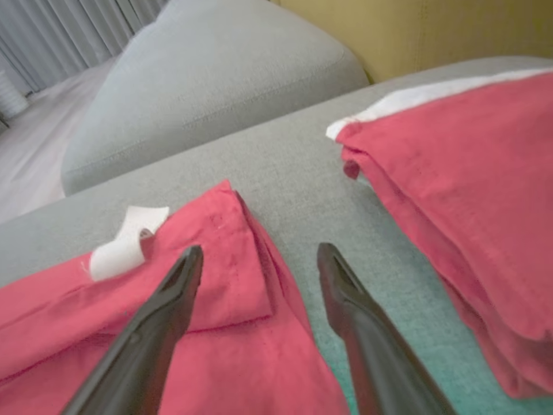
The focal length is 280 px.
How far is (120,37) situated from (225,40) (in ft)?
9.968

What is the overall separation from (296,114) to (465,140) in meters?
0.184

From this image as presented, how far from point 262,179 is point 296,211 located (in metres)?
0.046

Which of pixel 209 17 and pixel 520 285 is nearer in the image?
pixel 520 285

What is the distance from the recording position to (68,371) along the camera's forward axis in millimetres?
129

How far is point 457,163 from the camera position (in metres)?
0.118

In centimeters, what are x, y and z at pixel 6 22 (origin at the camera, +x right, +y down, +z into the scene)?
(-260.6, -180.0, 257.0)

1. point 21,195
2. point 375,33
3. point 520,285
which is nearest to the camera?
point 520,285

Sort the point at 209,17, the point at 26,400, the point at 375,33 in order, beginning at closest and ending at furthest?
the point at 26,400, the point at 375,33, the point at 209,17

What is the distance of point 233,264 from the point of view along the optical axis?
0.464 feet

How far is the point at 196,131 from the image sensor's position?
438 millimetres

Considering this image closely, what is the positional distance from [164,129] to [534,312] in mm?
457

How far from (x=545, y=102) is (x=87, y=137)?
55.4 cm

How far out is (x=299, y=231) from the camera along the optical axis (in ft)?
0.534

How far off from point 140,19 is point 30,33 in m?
1.109

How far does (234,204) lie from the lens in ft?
0.553

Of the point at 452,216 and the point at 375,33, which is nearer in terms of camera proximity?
the point at 452,216

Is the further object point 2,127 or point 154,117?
point 2,127

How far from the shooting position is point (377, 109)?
0.163 meters

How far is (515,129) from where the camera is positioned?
0.401 feet

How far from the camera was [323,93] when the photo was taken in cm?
44.8

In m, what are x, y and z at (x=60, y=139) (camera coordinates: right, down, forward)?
(-1.272, -0.402, 1.602)

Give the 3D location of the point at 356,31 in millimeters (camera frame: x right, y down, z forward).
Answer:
(130, -288, 495)
